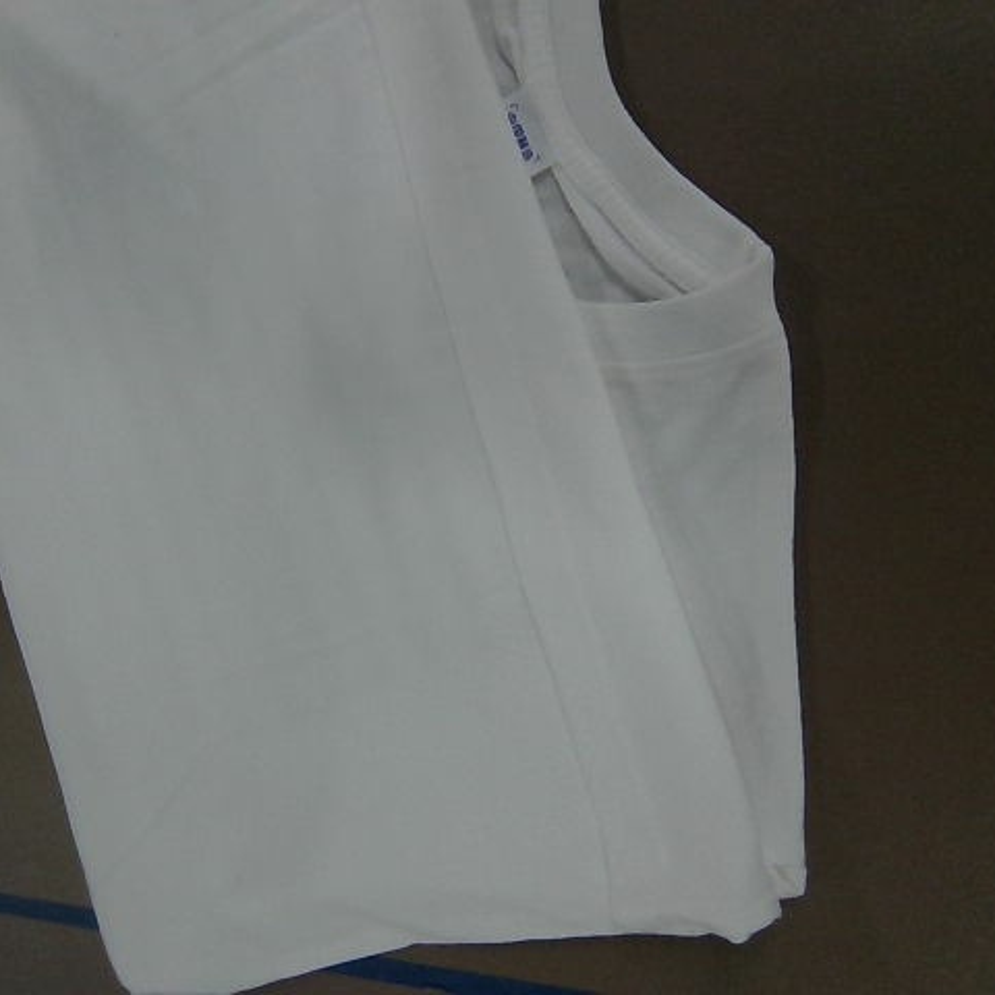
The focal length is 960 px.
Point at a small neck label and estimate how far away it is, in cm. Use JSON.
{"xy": [527, 133], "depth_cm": 32.4}
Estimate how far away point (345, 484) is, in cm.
35.8
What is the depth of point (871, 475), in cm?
30.0
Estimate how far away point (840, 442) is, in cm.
30.2
